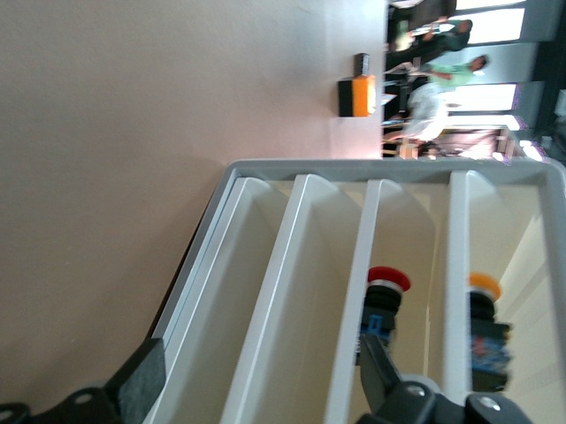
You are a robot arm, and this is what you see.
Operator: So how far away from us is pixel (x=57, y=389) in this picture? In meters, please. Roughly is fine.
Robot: 0.20 meters
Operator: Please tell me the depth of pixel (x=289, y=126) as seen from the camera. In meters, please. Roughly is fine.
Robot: 0.50 meters
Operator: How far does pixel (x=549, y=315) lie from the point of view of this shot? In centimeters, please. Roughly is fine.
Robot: 23 centimeters
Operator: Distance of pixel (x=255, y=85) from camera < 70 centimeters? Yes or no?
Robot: yes
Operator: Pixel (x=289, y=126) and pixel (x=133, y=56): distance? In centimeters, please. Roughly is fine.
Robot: 29 centimeters
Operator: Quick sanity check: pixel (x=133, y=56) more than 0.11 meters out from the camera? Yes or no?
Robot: yes
